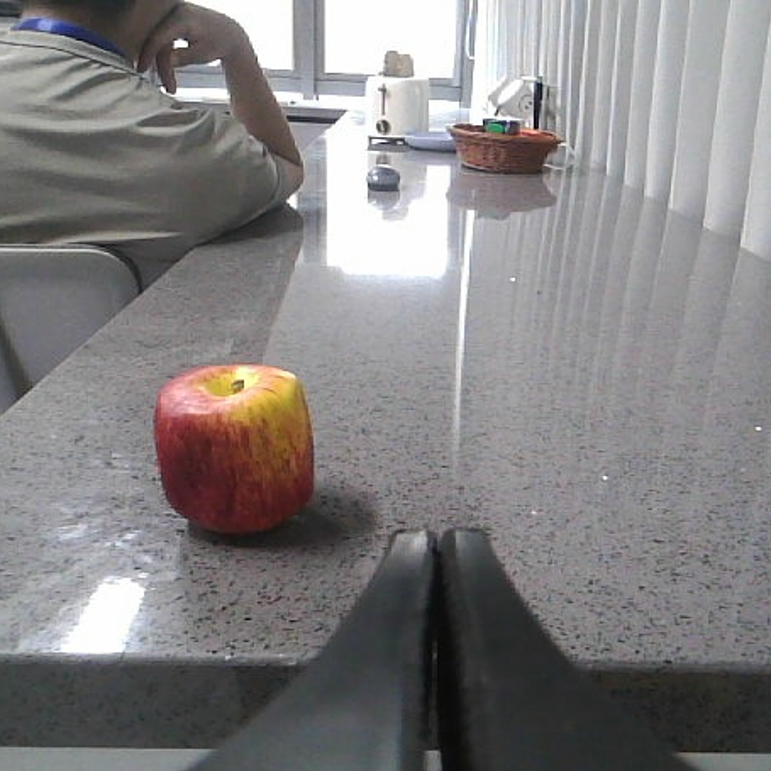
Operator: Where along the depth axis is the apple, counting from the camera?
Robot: 345 millimeters
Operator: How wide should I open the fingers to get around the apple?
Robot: 65 millimeters
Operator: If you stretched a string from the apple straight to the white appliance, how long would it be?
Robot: 1990 millimeters
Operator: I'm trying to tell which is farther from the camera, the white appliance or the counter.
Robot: the white appliance
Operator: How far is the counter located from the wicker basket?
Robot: 1318 millimeters
